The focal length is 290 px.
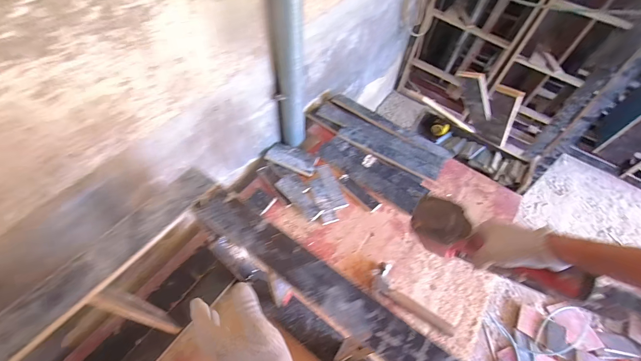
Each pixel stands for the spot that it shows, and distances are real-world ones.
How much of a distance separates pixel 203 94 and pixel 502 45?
169.5cm

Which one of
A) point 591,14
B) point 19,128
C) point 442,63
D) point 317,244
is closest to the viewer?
point 19,128

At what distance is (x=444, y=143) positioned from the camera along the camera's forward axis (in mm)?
1152

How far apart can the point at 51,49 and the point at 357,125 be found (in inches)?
35.66

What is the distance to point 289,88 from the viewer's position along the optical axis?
877 millimetres

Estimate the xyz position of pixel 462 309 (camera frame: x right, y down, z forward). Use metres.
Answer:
(0.395, 0.360, 0.807)

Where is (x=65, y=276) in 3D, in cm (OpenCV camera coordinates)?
(-35.3, 13.3, 40.2)

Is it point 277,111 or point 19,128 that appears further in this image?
point 277,111

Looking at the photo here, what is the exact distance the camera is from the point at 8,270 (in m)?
0.503

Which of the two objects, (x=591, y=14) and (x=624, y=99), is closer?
(x=591, y=14)

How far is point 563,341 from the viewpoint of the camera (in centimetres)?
137.0

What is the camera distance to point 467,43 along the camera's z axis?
1.827 meters

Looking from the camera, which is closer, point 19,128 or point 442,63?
point 19,128

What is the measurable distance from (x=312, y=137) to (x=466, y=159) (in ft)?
1.968

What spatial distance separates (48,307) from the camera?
37.8 centimetres

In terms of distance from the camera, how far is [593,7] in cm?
119.7

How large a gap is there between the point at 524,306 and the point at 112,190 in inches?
69.98

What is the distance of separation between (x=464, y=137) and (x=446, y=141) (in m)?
0.072

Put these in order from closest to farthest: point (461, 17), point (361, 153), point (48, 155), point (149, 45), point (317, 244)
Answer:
point (48, 155)
point (149, 45)
point (317, 244)
point (361, 153)
point (461, 17)

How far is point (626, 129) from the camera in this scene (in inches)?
60.88

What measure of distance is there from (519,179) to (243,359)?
110.5cm

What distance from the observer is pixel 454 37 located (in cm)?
183.0

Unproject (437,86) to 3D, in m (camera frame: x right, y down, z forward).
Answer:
(0.821, -0.659, 2.032)
